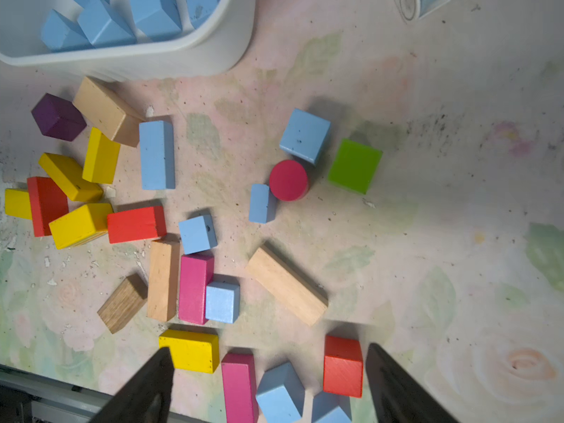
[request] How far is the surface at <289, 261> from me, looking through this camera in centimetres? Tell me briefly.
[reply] The depth is 21.7 cm.
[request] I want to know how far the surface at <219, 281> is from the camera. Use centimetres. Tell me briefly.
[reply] Approximately 23.0 cm.
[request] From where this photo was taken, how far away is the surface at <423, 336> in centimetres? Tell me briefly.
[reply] Looks like 20.0 cm.
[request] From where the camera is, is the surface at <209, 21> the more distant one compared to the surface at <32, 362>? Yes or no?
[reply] no
